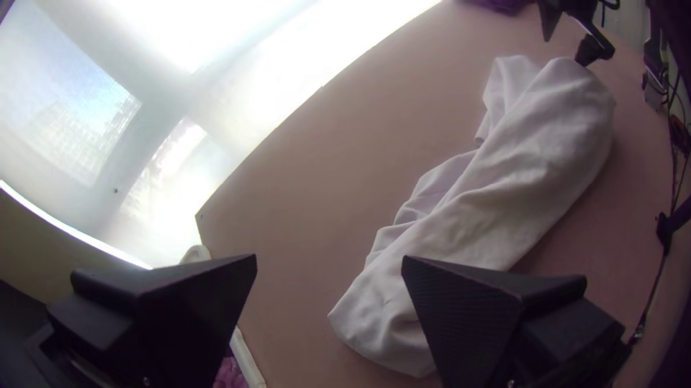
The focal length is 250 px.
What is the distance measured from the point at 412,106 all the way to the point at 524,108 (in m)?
0.20

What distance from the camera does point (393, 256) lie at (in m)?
0.22

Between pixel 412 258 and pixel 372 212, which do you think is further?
pixel 372 212

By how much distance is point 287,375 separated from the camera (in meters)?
0.28

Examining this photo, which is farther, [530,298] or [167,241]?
[167,241]

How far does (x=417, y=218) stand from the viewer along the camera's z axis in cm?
27.9

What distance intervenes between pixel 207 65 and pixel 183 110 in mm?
132

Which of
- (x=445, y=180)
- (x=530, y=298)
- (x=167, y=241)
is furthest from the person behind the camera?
(x=167, y=241)

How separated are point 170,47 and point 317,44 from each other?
0.40 meters

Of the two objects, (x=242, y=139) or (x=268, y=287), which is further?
(x=242, y=139)

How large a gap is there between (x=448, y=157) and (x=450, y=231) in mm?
145

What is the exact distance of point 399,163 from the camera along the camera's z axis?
0.35m

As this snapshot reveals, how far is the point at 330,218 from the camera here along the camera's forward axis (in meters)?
0.37

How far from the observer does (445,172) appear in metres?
0.30

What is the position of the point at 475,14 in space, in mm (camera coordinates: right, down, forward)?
(395, -494, 436)

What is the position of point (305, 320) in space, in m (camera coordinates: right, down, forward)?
(-0.031, 0.166, 0.310)

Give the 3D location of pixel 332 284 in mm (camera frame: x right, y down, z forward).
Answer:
(7, 115, 317)

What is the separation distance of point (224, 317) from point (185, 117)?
630 mm

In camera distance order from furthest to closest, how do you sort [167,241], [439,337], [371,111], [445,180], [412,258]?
[167,241], [371,111], [445,180], [412,258], [439,337]

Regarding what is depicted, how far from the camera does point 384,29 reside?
651 mm

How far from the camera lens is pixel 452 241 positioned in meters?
0.22

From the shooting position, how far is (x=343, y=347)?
269mm

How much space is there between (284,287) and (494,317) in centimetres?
33.6
